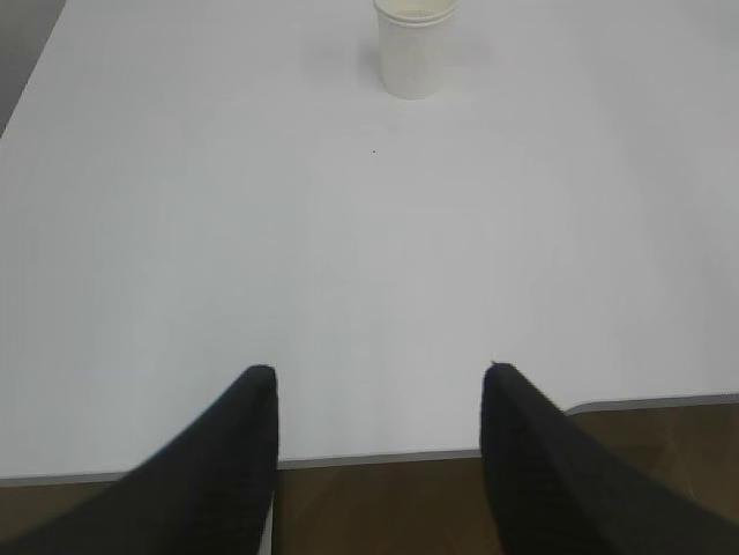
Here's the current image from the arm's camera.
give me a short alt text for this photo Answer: white cup on a white table
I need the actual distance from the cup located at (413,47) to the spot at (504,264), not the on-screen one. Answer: 0.209 metres
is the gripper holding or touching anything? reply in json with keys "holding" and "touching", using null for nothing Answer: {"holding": null, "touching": null}
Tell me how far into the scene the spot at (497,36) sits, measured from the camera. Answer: 0.591 metres
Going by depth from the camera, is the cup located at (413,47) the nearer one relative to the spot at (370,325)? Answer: no
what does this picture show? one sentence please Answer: two dark, blurry gripper fingers reach in from the bottom over a mostly bare white table, with a white cup at the top edge and a brown floor below.
